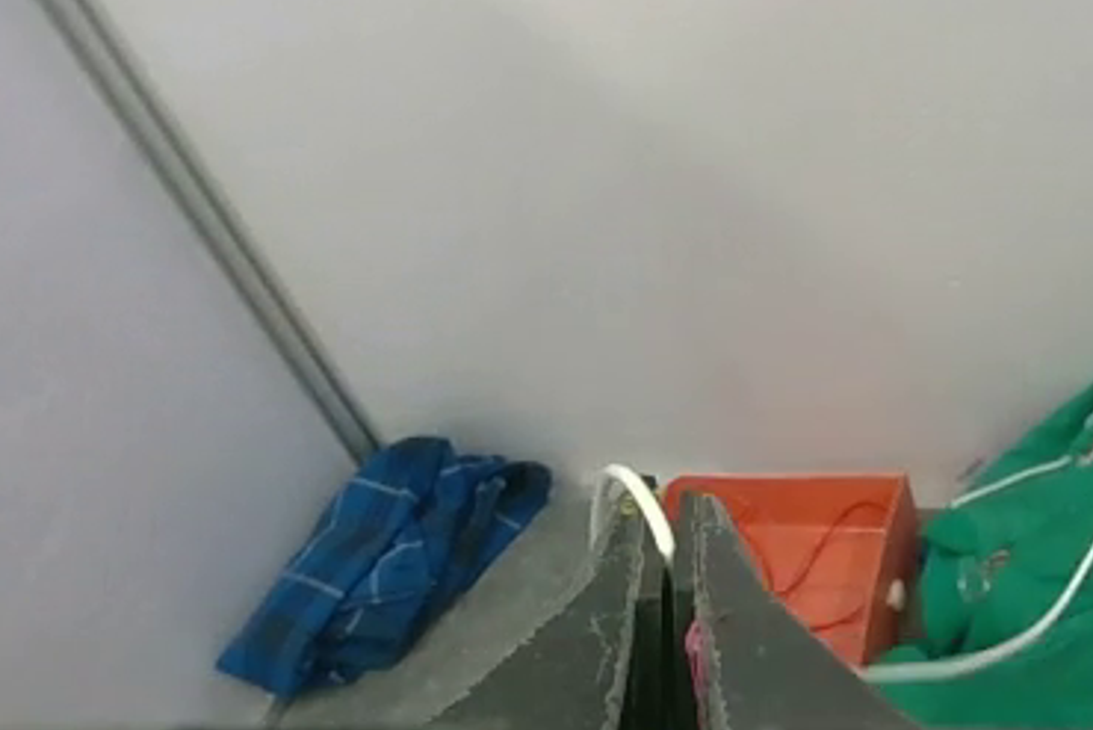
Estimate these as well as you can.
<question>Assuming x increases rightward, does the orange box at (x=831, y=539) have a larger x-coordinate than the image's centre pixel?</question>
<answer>Yes.</answer>
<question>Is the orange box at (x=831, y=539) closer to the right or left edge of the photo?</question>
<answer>Right.</answer>
